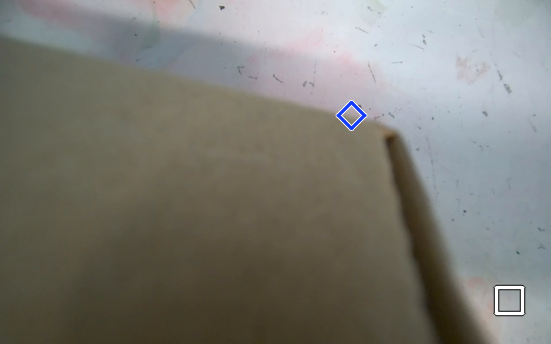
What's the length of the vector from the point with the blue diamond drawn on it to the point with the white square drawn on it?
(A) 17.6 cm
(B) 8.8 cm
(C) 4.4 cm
A
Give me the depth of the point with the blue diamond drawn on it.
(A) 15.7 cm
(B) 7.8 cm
A
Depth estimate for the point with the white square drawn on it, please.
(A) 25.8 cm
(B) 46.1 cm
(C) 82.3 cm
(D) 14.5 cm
D
